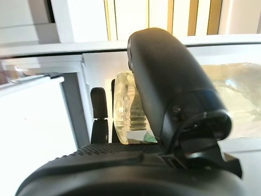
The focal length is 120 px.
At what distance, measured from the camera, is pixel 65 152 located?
579 millimetres

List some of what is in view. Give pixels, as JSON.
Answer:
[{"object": "bottle", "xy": [128, 110]}]
